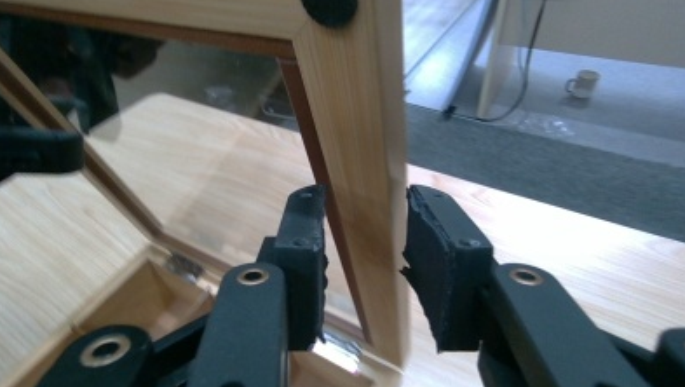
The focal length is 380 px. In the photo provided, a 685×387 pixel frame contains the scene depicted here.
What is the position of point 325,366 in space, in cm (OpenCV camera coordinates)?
(-1.2, 11.5, 24.9)

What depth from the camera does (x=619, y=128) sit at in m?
1.555

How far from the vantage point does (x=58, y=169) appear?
0.198 metres

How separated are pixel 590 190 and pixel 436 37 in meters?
1.386

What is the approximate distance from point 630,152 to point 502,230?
1415 mm

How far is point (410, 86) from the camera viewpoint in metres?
1.917

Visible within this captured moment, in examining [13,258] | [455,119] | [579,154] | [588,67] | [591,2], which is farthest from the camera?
[588,67]

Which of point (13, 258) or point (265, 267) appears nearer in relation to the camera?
point (265, 267)

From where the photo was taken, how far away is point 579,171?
4.573ft

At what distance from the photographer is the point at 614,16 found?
1.212 meters

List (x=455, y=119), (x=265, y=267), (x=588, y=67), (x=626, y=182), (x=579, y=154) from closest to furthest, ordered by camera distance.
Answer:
(x=265, y=267), (x=626, y=182), (x=579, y=154), (x=455, y=119), (x=588, y=67)

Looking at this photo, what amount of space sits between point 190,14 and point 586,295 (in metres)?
0.373

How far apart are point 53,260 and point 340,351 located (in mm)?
362

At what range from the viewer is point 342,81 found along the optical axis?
79mm

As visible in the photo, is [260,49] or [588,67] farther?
[588,67]

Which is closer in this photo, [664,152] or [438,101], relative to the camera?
[664,152]

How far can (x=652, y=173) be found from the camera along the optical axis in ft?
4.456

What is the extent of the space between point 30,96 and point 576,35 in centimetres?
153.7

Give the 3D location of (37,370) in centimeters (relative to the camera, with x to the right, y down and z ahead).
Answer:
(-20.7, 12.0, 25.1)

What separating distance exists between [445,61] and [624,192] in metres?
1.128

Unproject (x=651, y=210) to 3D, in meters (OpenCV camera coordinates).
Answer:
(1.007, 0.054, 1.247)

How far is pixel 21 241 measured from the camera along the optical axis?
0.434 m

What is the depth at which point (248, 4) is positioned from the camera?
0.077m
